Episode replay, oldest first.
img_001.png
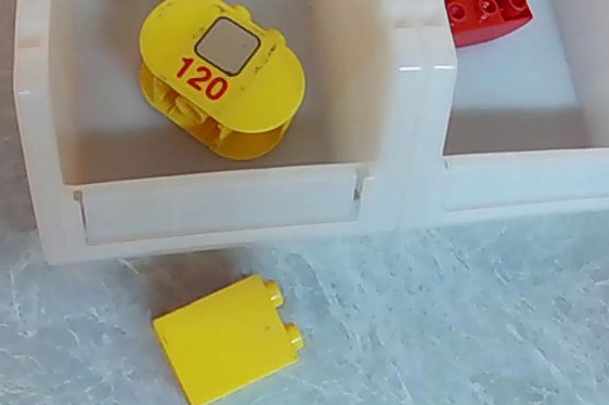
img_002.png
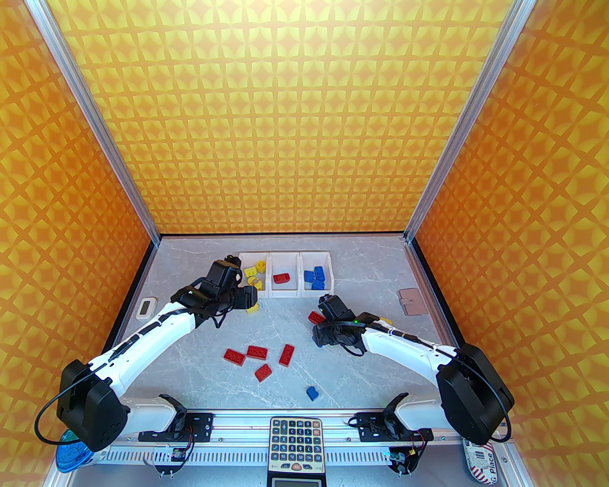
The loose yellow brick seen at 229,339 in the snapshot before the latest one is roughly 1.5 inches across.
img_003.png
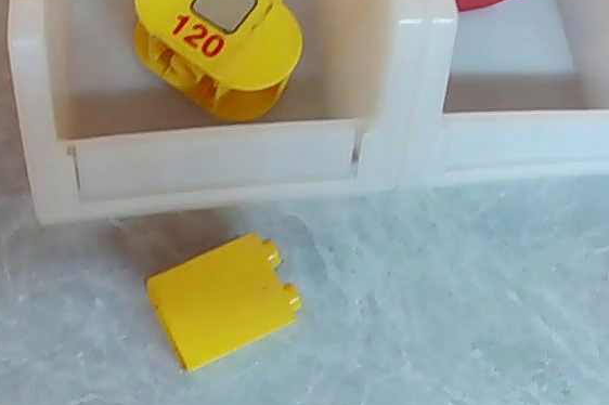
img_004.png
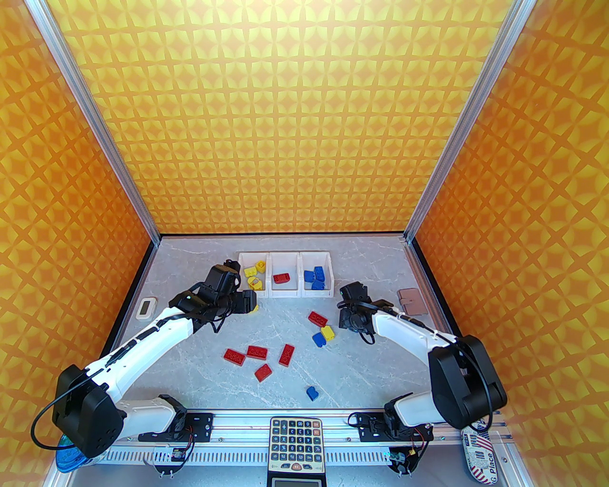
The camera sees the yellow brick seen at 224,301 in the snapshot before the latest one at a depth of 9.0 inches.
